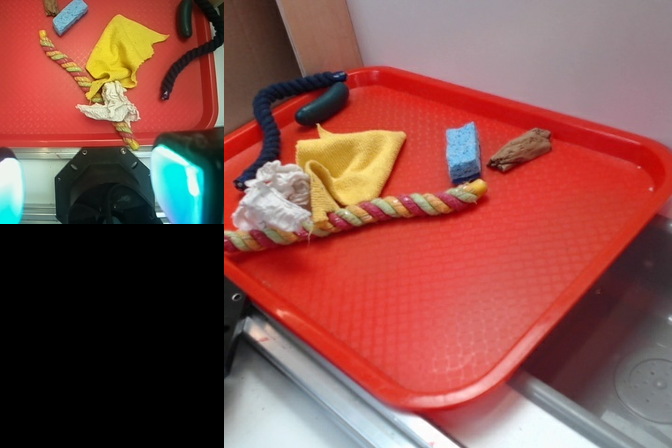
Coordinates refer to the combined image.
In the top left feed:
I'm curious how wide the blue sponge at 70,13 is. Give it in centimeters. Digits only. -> 2.8
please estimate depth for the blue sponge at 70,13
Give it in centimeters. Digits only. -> 28.3
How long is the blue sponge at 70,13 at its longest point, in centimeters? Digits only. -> 6.7
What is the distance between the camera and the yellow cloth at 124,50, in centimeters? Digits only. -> 27.3
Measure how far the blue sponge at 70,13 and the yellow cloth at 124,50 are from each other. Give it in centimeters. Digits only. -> 10.6
